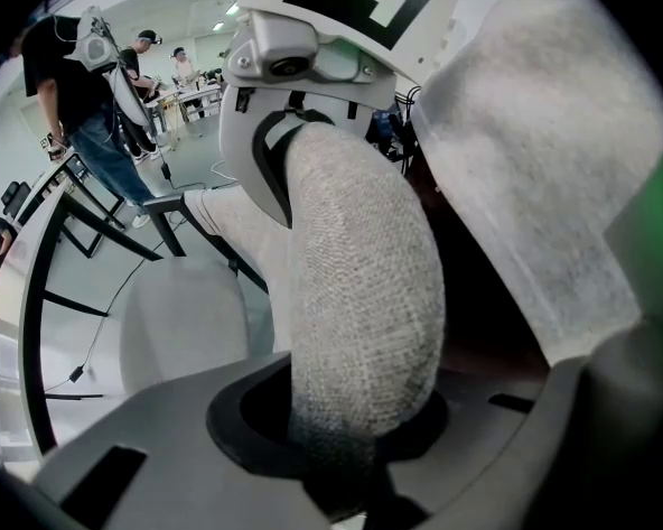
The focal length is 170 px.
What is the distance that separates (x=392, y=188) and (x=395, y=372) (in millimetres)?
144

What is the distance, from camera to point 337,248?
0.428 feet

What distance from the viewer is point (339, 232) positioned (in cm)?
13.1

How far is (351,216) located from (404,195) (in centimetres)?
5.8

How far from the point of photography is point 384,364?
0.083m

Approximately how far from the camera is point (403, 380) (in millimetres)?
81

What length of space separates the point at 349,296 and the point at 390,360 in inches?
2.20

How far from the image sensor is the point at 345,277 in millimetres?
130

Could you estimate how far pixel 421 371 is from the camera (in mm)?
82

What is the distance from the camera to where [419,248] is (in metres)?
0.135

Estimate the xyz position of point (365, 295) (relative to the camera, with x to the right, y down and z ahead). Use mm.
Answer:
(26, 23, 128)

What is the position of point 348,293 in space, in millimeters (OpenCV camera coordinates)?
(13, 22, 128)

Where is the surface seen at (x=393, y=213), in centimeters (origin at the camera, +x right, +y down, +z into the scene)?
(5.4, -4.5, 14.1)

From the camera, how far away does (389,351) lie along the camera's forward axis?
0.083 metres

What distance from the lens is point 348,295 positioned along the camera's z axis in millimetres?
128
